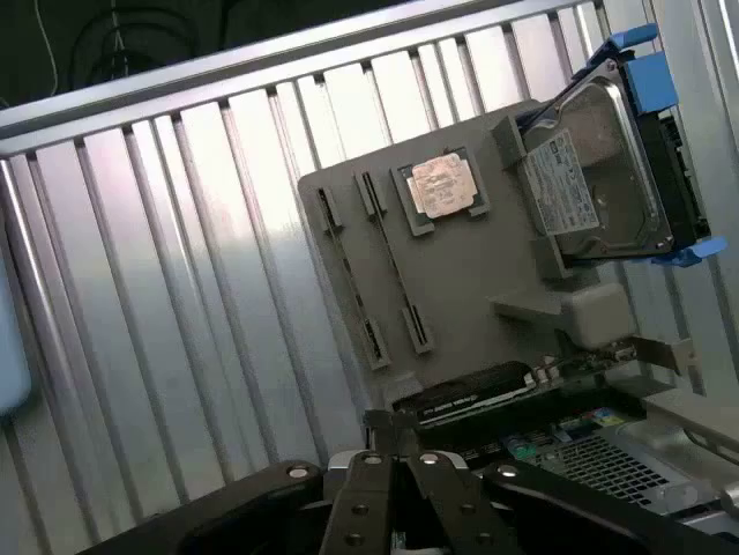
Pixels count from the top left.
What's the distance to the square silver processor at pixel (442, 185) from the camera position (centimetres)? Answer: 34.7 centimetres
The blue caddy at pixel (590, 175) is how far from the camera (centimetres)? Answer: 26.0 centimetres
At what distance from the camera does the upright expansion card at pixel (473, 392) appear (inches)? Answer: 11.5 inches
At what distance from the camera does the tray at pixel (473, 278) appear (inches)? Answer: 14.2 inches
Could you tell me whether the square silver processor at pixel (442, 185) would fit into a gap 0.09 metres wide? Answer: yes
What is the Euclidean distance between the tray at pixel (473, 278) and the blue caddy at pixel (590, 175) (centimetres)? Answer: 12.4 centimetres
